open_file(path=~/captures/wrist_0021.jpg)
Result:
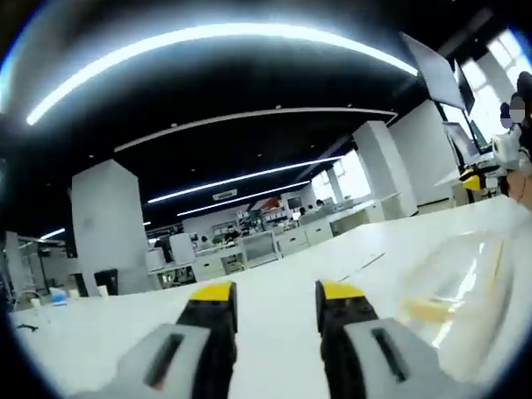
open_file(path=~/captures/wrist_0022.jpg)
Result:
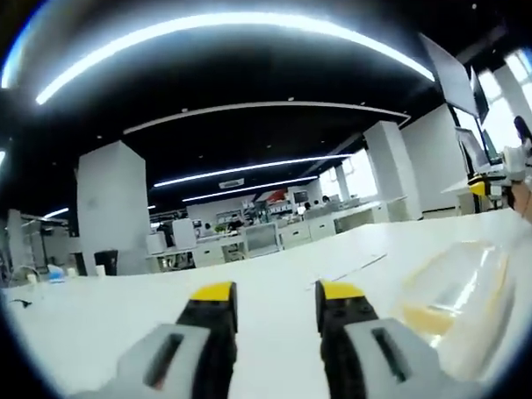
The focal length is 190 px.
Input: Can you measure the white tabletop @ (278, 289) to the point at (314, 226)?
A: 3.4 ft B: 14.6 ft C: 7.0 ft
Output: C
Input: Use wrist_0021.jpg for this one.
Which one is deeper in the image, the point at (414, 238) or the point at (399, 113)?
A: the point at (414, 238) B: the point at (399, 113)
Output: B
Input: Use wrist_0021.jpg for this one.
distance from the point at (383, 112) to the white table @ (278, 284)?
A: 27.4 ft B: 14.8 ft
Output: B
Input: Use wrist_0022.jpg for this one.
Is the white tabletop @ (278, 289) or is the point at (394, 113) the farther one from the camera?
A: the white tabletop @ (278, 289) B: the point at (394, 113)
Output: B
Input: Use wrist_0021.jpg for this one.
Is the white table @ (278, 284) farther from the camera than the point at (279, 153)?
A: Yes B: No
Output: B
